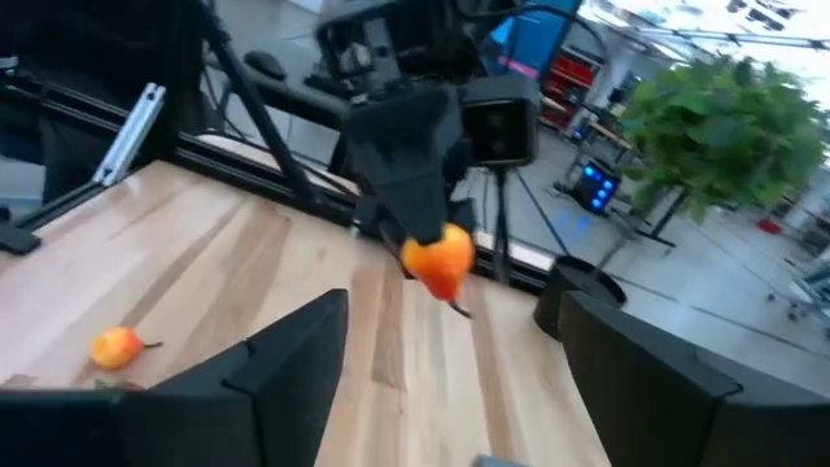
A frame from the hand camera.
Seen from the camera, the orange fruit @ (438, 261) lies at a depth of 17.9 cm.
